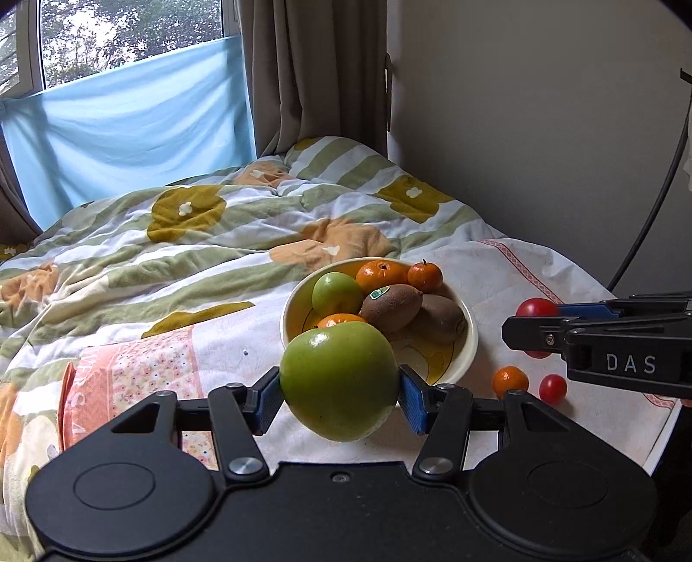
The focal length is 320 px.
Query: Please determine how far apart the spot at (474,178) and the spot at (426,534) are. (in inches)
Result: 47.7 in
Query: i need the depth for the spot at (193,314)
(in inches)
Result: 24.2 in
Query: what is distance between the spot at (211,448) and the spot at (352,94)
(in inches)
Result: 56.3 in
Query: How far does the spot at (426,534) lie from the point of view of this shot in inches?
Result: 1.7 in
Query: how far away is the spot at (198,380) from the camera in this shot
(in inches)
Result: 11.9 in
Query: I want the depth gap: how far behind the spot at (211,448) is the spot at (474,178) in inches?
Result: 31.6 in
